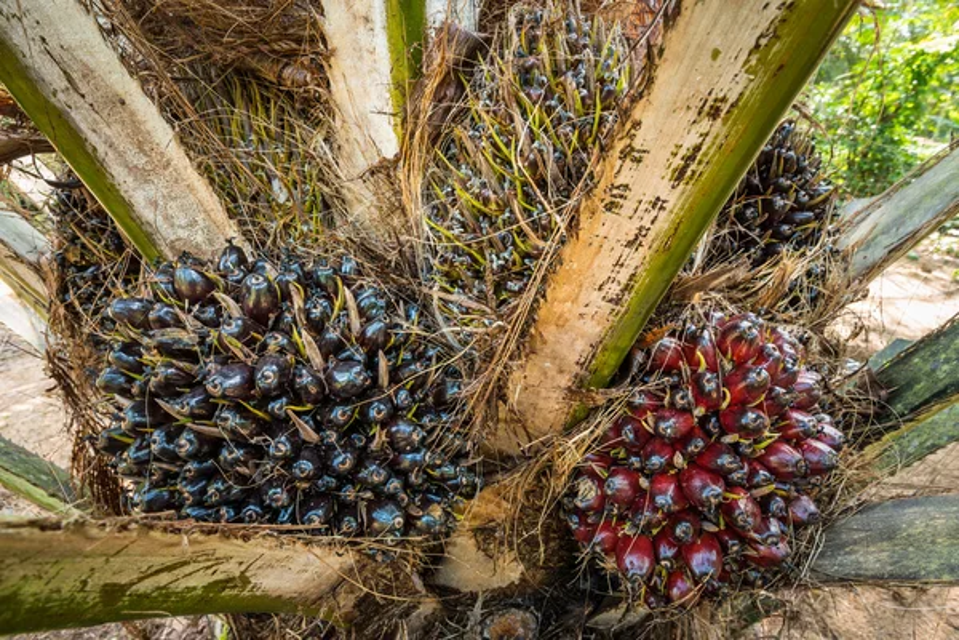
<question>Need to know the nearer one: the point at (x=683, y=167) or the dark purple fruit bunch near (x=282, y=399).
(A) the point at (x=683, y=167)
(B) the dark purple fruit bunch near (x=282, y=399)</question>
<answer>(A) the point at (x=683, y=167)</answer>
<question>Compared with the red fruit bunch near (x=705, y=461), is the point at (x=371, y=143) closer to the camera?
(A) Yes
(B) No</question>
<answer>(B) No</answer>
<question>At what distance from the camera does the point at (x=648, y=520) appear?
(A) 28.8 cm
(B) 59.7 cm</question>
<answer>(B) 59.7 cm</answer>
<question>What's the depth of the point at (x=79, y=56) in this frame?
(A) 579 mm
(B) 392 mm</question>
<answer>(A) 579 mm</answer>
